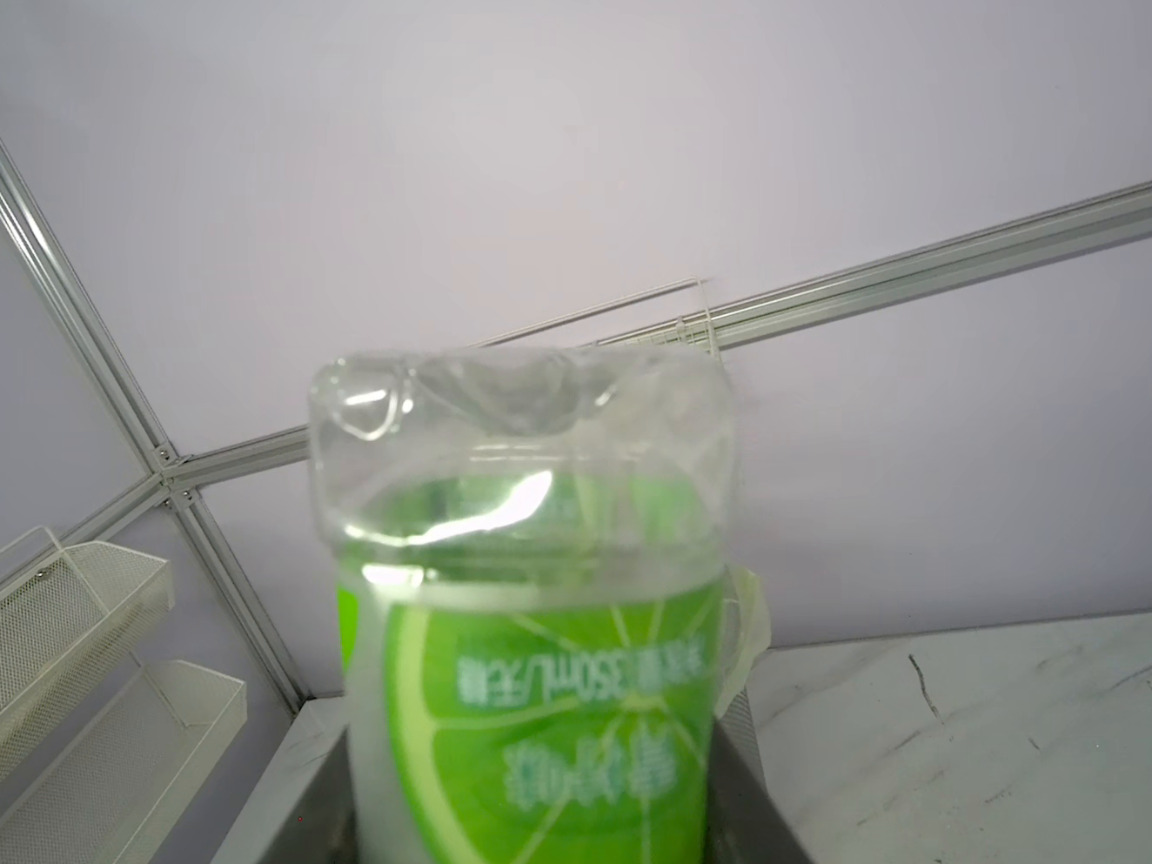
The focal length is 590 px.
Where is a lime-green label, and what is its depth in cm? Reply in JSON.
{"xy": [549, 713], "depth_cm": 5.6}
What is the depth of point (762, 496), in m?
0.647
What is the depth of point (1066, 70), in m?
0.455
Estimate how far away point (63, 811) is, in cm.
61.1
